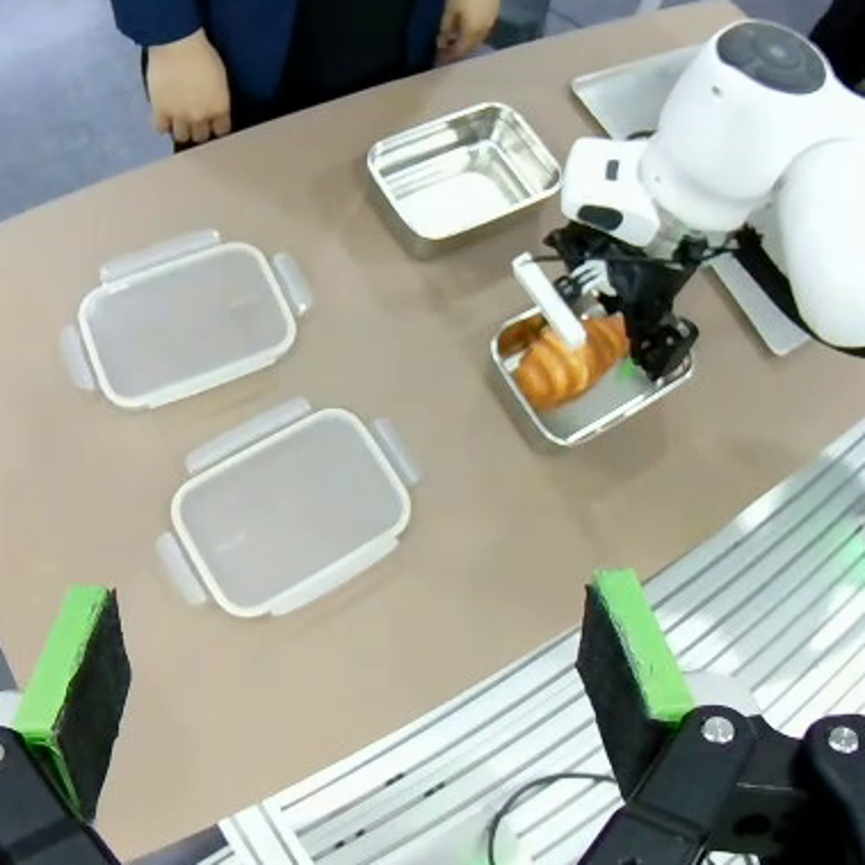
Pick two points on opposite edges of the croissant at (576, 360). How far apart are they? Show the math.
Physical size ~ 7.0 cm
Opposite edges: (545, 326), (595, 382)
Size in the image = sqrt((595 - 545)**2 + (382 - 326)**2) = 75 px
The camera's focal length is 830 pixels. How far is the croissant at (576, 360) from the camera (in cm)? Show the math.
Distance from the camera = focal length * physical size / size in the image = 830 * 7.0 / 75 = 77.5 cm
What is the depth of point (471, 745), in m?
0.761
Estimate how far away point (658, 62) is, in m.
0.982
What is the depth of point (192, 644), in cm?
64.5
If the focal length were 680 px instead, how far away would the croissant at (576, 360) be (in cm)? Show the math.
Distance from the camera = focal length * physical size / size in the image = 680 * 7.0 / 75 = 63.5 cm
